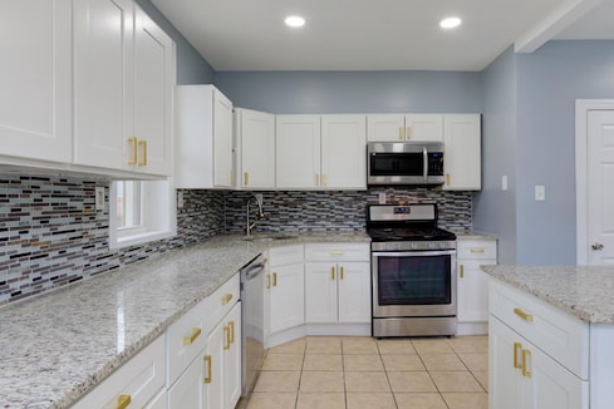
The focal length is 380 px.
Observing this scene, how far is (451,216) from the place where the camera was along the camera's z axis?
12.5ft

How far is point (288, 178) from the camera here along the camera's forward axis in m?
3.63

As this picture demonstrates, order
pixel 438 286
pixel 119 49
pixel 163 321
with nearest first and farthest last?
pixel 163 321
pixel 119 49
pixel 438 286

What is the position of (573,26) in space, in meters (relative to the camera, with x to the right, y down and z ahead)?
(1.98, -1.32, 2.69)

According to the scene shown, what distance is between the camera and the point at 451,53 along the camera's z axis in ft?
10.6

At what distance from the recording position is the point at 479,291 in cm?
330

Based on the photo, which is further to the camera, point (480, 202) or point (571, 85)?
point (480, 202)

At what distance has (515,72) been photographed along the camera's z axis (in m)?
2.95

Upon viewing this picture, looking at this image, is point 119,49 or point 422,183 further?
point 422,183

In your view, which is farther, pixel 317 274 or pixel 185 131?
pixel 317 274

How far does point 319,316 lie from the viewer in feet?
11.1

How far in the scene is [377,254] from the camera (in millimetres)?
3293

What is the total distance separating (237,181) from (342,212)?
1148 mm

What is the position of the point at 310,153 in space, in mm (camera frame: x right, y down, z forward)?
(44, -484, 3621)

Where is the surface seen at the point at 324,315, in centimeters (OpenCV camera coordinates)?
(16, 99, 337)

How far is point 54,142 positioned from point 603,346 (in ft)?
5.79

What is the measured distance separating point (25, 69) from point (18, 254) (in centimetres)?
77

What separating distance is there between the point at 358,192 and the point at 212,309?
2429 millimetres

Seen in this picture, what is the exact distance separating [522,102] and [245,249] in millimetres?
2451

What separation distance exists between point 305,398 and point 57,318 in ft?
5.24

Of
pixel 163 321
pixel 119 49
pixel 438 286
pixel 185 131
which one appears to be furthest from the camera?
pixel 438 286

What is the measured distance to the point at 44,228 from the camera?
1608mm

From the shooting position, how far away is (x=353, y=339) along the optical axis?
333 cm
